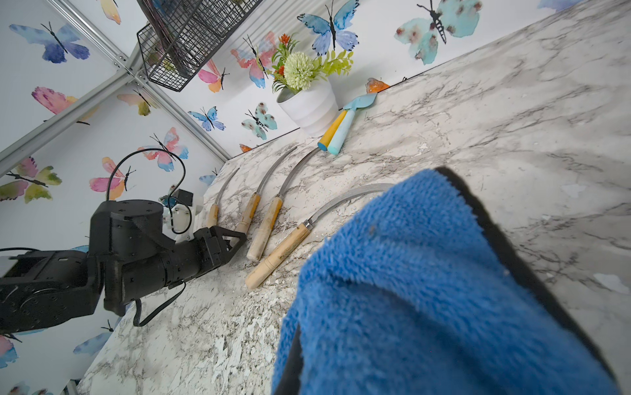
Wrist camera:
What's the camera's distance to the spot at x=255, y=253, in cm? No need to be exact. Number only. 39
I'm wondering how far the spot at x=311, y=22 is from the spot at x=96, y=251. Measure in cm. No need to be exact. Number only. 53
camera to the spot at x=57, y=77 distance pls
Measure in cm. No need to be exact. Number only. 59
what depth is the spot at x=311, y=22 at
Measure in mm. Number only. 484
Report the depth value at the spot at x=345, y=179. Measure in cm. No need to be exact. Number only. 39
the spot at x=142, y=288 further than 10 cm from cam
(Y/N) Y
